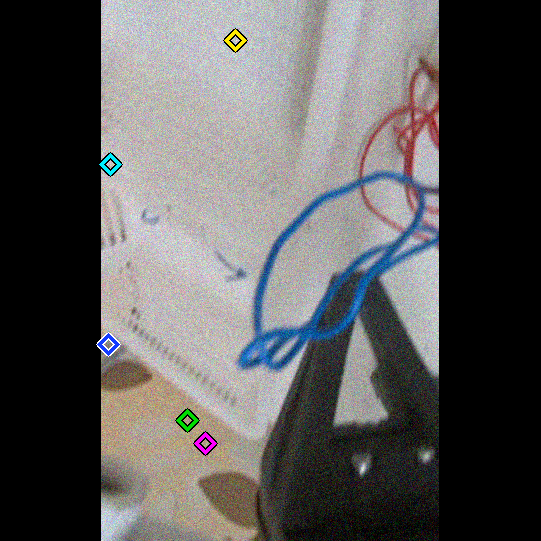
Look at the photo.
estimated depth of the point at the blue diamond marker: 34.0 inches
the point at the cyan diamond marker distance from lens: 15.6 inches
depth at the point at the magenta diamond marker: 31.0 inches
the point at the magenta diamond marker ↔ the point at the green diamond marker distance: 2.0 inches
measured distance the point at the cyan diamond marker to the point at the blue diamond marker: 20.9 inches
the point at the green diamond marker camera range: 31.9 inches
